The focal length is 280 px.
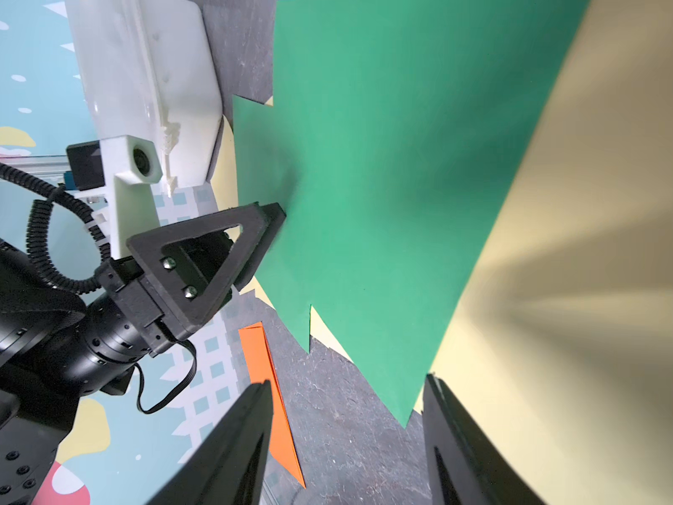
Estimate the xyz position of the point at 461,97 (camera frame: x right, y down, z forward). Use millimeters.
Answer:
(45, -52, 98)

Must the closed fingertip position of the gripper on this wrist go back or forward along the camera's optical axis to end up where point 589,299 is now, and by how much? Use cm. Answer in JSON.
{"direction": "back", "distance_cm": 1.7}

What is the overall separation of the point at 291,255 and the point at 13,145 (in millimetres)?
680

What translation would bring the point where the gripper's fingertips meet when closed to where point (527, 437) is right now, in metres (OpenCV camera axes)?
(0.067, 0.015, 0.007)

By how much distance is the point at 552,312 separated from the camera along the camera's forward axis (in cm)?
8.8

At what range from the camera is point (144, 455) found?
0.642 meters

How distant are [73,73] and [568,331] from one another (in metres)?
0.650

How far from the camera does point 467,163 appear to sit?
3.99 inches

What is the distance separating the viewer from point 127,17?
29.8 cm

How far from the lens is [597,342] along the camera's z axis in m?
0.080

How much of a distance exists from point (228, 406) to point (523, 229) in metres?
0.816

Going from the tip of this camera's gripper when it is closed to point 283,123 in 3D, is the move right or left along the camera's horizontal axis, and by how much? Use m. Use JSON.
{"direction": "left", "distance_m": 0.044}

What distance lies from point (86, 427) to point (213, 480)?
0.779 meters

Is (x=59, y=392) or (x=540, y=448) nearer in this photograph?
(x=540, y=448)

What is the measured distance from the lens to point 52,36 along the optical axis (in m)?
0.371

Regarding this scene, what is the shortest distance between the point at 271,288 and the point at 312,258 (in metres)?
0.123

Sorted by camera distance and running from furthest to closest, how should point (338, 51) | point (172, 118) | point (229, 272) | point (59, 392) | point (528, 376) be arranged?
point (172, 118), point (59, 392), point (229, 272), point (338, 51), point (528, 376)

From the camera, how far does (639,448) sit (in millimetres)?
77

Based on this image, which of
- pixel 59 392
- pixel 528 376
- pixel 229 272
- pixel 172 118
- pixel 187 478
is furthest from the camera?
pixel 172 118

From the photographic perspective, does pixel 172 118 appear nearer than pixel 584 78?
No

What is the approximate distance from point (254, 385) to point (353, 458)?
181 millimetres

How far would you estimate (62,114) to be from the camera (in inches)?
19.98

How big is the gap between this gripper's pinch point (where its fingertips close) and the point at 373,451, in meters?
0.135

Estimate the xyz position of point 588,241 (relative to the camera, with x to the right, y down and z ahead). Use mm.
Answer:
(70, -3, 77)

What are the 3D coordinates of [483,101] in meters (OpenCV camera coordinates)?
(0.049, -0.047, 0.092)

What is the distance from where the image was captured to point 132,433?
25.09 inches

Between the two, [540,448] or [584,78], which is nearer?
[584,78]
